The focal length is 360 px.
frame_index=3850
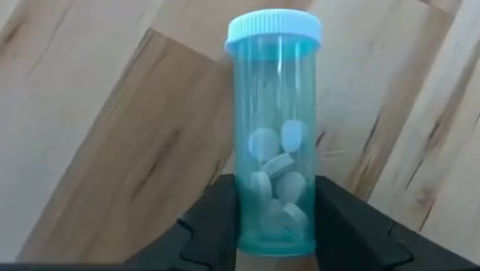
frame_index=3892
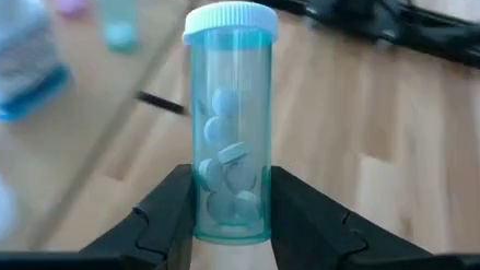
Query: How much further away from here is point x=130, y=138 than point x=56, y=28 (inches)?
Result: roughly 5 inches
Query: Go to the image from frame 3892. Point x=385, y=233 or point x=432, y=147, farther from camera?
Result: point x=432, y=147
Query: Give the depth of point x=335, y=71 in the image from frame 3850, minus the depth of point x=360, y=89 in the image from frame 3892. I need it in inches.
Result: -13 inches
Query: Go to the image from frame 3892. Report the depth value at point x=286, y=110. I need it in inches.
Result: roughly 17 inches
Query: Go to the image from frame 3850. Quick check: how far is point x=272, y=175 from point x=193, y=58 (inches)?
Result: roughly 2 inches
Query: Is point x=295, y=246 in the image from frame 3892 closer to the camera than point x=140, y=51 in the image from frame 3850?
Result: yes
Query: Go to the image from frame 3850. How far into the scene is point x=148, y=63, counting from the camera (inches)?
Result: roughly 5 inches
